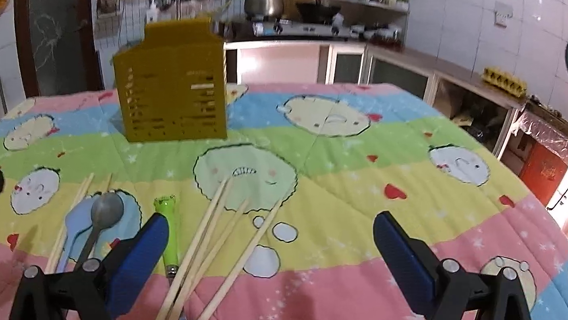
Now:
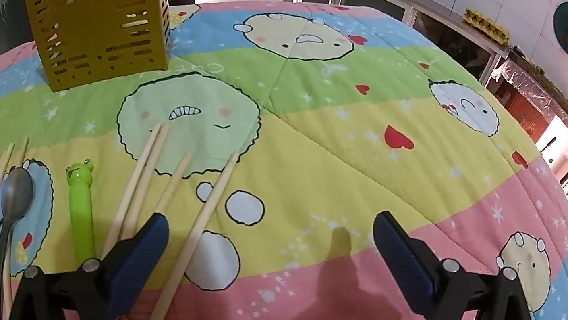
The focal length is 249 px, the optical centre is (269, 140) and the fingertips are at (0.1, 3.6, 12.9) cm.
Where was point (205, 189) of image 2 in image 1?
[259, 220]
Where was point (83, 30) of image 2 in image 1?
[161, 99]
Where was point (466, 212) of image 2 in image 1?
[447, 242]
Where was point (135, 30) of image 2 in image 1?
[204, 107]
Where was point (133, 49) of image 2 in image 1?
[202, 121]
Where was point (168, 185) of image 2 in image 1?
[233, 216]
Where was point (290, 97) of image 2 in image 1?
[319, 164]
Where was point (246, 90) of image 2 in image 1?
[287, 159]
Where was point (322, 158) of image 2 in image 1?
[337, 205]
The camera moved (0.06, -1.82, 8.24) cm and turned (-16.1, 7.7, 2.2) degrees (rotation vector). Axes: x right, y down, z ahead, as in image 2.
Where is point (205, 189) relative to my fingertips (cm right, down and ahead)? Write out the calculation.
In image 1: (259, 220)
Lens distortion: small
Corrected for the turn = (259, 220) rotated by (16.1, -7.7, -2.2) degrees = (228, 149)
Parallax in y = 149 - 189 = -40 px
Pixels from centre = 149 - 140 = 9 px
Depth = (focal length × move down - pixels from centre × move ahead) / parallax = (249 × (-1.82) - 9 × 8.24) / (-40) = (-453.18 - 74.16) / (-40) = -527.34 / (-40) = 13.2 cm
Right of the camera ≈ -3.6 cm
Down from the camera ≈ 2.7 cm
From the fingertips = (right, down, depth) - fingertips = (-3.6, 2.7, 13.2) - (0.1, 3.6, 12.9) = (-3.7, -0.9, 0.3) cm
Is that point where the fingertips would close? maybe
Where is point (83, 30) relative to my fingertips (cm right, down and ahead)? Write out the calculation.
In image 1: (161, 99)
Lens distortion: too large to triangulate
Depth by eye ≈ 17.5 cm
Right of the camera ≈ -18.4 cm
Down from the camera ≈ -10.8 cm
From the fingertips = (right, down, depth) - fingertips = (-18.4, -10.8, 17.5) - (0.1, 3.6, 12.9) = (-18.5, -14.4, 4.6) cm
Is that point where the fingertips would close? no
